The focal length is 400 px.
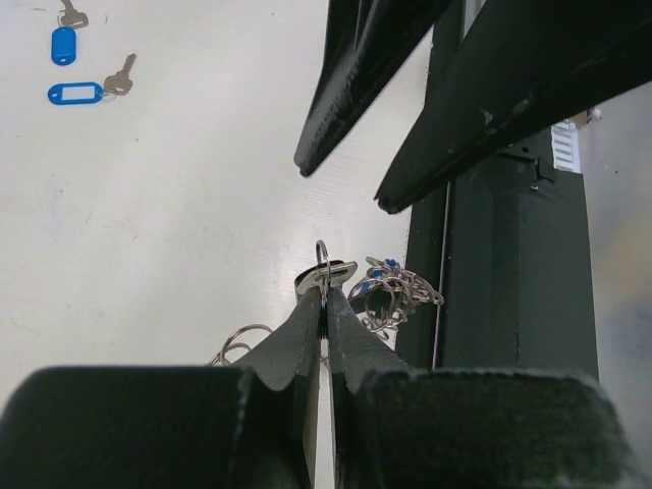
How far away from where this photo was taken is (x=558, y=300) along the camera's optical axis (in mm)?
339

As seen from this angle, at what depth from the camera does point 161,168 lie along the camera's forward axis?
35.3 centimetres

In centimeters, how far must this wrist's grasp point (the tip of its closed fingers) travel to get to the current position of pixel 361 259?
19.3

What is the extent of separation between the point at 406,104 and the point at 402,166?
32.3cm

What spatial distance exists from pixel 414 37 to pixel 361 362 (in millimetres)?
68

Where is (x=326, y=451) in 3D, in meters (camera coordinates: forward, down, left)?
(0.280, 0.142, 0.001)

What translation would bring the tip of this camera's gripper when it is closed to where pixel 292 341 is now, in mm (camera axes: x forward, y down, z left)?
(-56, 4, 7)

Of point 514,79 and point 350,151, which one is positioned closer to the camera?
point 514,79

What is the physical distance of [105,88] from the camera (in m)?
0.380

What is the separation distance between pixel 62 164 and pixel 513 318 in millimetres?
407

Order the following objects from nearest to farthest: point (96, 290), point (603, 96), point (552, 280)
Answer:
point (603, 96), point (96, 290), point (552, 280)

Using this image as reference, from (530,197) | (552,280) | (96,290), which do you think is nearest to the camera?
(96,290)

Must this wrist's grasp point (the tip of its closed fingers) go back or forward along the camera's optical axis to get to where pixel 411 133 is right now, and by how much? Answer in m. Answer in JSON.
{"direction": "back", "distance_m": 0.026}

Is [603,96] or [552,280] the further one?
[552,280]

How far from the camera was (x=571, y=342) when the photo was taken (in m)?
0.325

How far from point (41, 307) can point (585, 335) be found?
1.415 feet

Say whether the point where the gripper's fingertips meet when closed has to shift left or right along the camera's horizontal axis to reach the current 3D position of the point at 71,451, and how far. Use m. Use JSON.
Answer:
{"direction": "left", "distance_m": 0.018}

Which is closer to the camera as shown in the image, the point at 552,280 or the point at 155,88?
the point at 552,280

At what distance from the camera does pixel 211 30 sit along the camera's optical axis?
0.423 metres

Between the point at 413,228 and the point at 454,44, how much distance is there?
0.251 meters

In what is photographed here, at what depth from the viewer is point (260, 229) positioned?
34.1 cm

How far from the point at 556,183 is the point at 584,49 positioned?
13.85 inches

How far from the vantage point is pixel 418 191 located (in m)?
0.116

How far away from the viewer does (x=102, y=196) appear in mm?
337

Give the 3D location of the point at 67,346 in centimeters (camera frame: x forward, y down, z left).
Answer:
(28.8, 7.0, 19.0)

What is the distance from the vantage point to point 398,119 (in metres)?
0.403

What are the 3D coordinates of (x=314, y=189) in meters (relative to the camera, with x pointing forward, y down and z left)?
(0.362, -0.055, 0.012)
